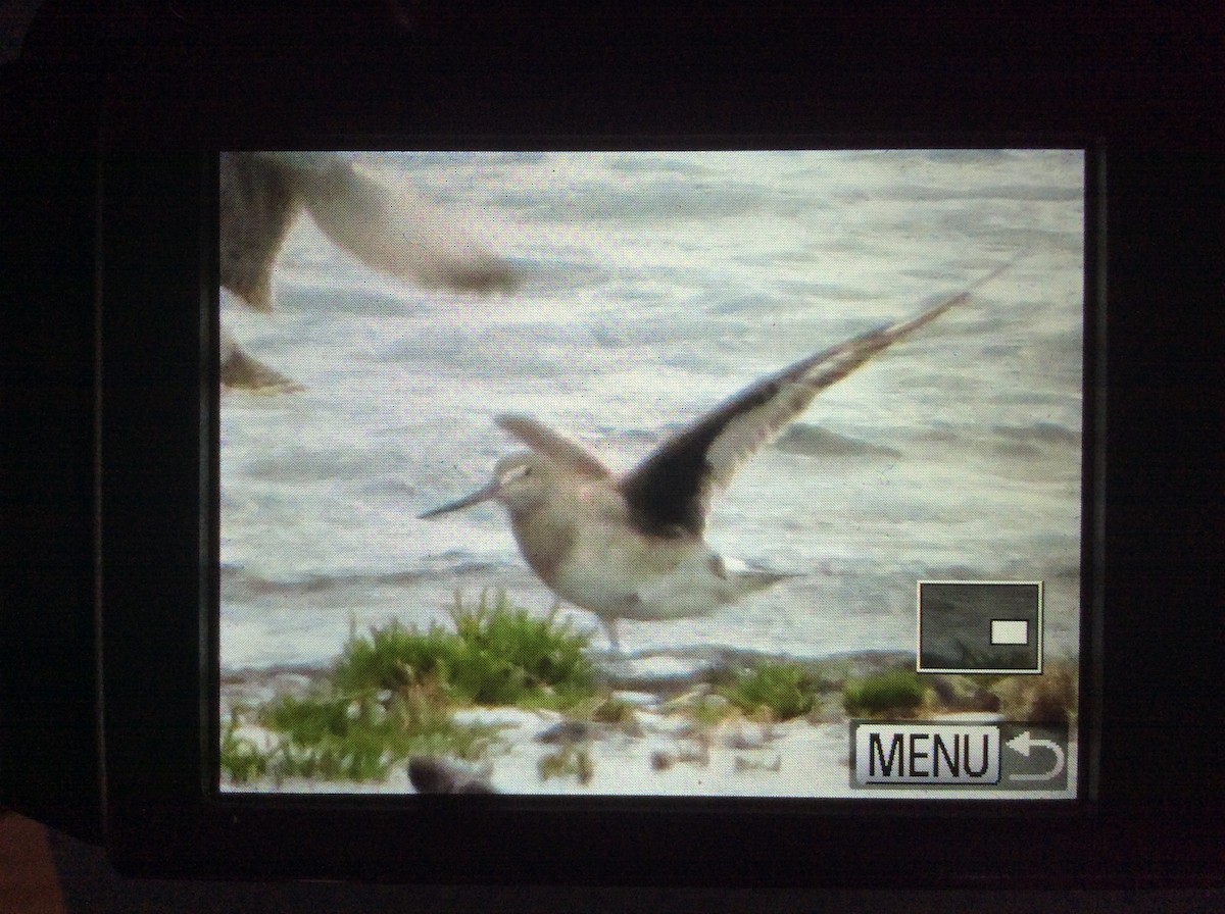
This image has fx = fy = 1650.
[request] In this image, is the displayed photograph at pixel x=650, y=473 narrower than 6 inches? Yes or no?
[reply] yes
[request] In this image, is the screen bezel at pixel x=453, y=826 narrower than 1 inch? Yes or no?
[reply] no
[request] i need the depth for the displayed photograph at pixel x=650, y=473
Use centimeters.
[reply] approx. 11.1 centimeters
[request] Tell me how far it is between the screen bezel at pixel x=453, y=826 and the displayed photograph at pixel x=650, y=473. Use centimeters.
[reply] approx. 2.7 centimeters
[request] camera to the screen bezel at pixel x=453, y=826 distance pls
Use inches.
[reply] approx. 4.4 inches
